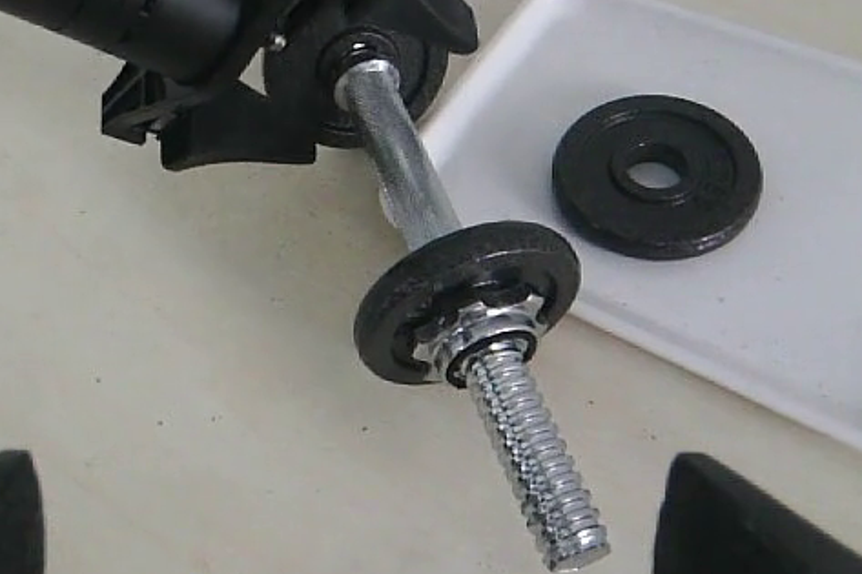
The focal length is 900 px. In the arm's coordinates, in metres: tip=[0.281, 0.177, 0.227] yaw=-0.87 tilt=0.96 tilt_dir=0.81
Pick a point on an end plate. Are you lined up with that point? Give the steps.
End plate: at (350, 62)
Going straight down, the gripper lands: below the picture
Offset right in the picture ≈ -0.028 m
Offset up in the picture ≈ 0.275 m
Picture right, in the arm's axes = (cos(yaw), sin(yaw)) = (cos(-0.87), sin(-0.87)) = (0.645, -0.764)
Picture up, in the arm's axes = (-sin(yaw), cos(yaw)) = (0.764, 0.645)
Move = offset right × picture right + offset up × picture up = -0.028 × (0.645, -0.764) + 0.275 × (0.764, 0.645) = (0.192, 0.199) m
Target = tip + move = (0.281, 0.177) + (0.192, 0.199) = (0.473, 0.376) m
Distance to move = √(0.192² + 0.199²) = 0.277 m
Lined up (within 0.02 m)? 0.277 ≥ 0.02, so no
